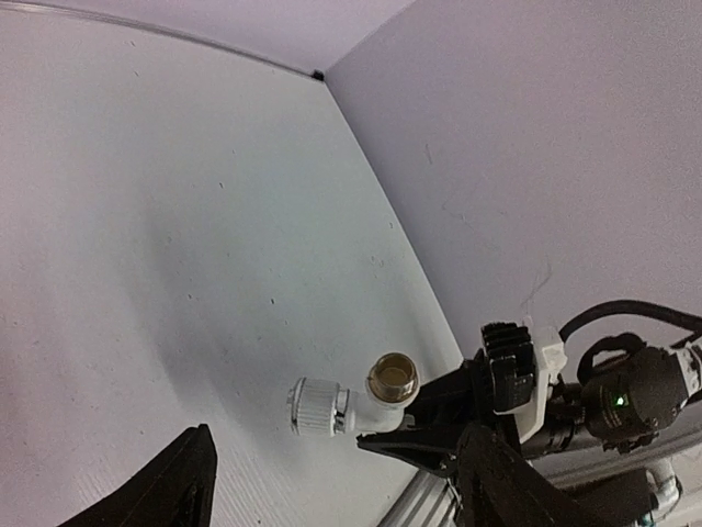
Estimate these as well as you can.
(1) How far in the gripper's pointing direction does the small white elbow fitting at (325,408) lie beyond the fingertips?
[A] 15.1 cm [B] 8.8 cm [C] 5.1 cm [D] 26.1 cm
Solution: B
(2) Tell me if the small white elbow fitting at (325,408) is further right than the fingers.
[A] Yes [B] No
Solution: B
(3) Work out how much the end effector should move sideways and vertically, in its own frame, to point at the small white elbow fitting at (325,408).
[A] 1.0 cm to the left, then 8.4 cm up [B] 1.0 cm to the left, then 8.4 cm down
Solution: B
